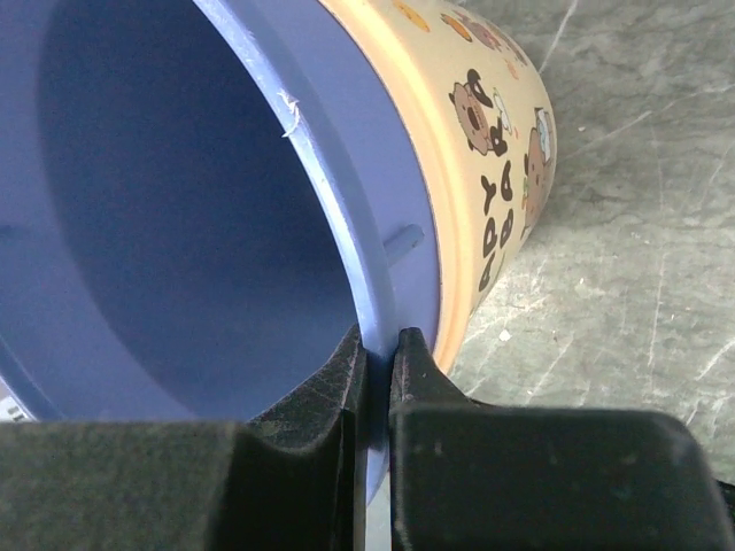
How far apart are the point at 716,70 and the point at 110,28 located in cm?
34.3

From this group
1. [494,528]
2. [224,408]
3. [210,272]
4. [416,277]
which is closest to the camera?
[494,528]

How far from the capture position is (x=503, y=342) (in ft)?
1.423

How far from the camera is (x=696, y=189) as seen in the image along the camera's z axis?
322 millimetres

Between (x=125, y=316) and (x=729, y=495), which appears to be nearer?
(x=125, y=316)

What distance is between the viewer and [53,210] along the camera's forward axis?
0.766 ft

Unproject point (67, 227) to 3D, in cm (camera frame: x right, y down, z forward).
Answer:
(-13.6, -2.2, 23.8)

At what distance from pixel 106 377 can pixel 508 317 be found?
0.306 m

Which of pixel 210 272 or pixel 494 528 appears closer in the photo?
pixel 494 528

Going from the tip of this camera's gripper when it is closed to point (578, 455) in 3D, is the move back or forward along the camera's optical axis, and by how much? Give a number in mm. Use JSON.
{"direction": "back", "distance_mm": 118}

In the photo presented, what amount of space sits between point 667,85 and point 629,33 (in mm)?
44

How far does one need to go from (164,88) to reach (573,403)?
1.231ft

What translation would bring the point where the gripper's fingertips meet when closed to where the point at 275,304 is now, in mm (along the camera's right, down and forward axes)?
(-54, -3, 112)

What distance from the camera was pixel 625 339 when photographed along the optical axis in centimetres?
37.4

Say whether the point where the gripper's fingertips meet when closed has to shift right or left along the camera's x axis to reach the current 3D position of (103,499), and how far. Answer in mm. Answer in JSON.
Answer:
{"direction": "left", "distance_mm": 23}

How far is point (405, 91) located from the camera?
146mm

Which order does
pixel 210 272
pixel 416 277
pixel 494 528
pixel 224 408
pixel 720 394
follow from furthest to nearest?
pixel 720 394
pixel 210 272
pixel 224 408
pixel 416 277
pixel 494 528

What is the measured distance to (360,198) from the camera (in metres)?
0.114

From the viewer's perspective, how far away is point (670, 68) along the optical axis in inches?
12.38

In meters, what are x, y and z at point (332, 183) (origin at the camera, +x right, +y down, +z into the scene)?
(-0.007, -0.020, 0.110)

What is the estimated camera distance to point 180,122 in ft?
0.797

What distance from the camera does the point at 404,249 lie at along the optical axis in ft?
0.444

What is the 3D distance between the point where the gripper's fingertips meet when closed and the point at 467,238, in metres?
0.043

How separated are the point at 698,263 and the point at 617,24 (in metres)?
0.176

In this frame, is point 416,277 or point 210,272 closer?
point 416,277

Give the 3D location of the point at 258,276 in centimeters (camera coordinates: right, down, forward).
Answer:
(-5.6, 0.0, 26.5)

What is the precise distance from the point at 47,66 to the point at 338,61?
147 mm
